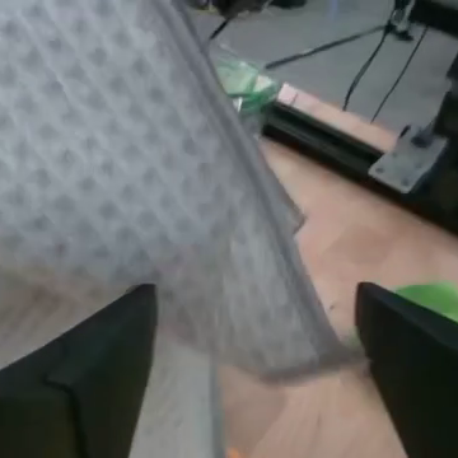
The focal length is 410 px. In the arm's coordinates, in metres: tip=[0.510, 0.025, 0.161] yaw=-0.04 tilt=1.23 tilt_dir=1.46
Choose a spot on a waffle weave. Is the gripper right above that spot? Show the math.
Waffle weave: pixel (52, 178)
Where the gripper would land: (240, 348)
Error right in the picture ≈ -0.058 m
Error up in the picture ≈ 0.017 m
Picture right, in the arm's axes = (cos(yaw), sin(yaw)) = (cos(-0.04), sin(-0.04)) = (0.999, -0.040)
Picture up, in the arm's axes = (-sin(yaw), cos(yaw)) = (0.040, 0.999)
Move = error right × picture right + error up × picture up = -0.058 × (0.999, -0.040) + 0.017 × (0.040, 0.999) = (-0.057, 0.019) m
Goal = tip + move = (0.510, 0.025) + (-0.057, 0.019) = (0.453, 0.044) m
Distance to move = √((-0.057)² + 0.019²) = 0.060 m
Lined up (within 0.02 m)? 0.060 ≥ 0.02, so no
